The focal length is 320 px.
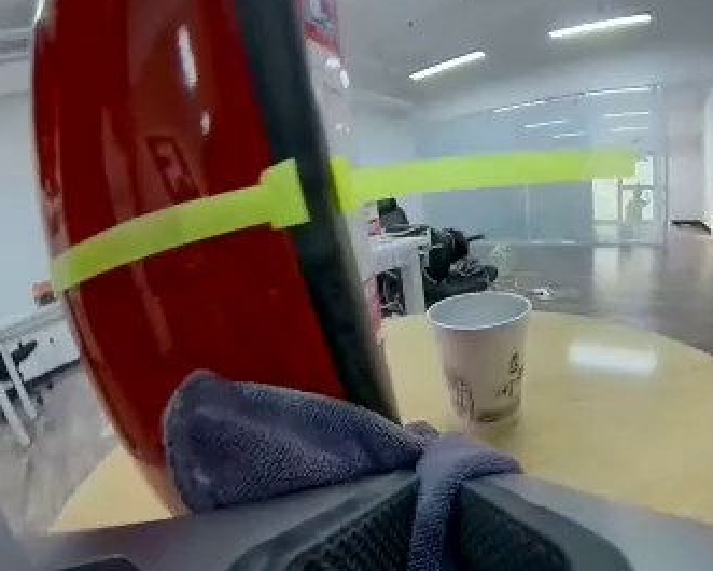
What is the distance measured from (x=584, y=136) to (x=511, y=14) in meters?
2.129

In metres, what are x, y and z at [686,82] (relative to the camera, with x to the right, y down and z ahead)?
(4.228, -2.954, 2.618)

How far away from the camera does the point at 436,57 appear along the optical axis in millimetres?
4839

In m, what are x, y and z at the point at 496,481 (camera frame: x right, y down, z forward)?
(0.040, 0.059, 0.081)

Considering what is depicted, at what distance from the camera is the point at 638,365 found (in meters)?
0.230

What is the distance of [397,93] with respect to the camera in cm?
535.1

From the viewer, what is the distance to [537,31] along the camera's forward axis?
3667 millimetres

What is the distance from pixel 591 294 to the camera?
89.71 inches

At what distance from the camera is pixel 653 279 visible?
2237mm

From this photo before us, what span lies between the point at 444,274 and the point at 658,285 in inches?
86.24

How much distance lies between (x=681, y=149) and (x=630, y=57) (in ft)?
5.027

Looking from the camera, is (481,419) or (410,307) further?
(410,307)

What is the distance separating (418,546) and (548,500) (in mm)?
46

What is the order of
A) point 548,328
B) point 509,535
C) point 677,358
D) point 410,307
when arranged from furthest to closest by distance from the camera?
1. point 410,307
2. point 548,328
3. point 677,358
4. point 509,535

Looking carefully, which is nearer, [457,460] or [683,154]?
[457,460]

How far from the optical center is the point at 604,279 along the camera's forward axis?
2.538 metres

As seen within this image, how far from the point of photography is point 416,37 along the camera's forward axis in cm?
449.6
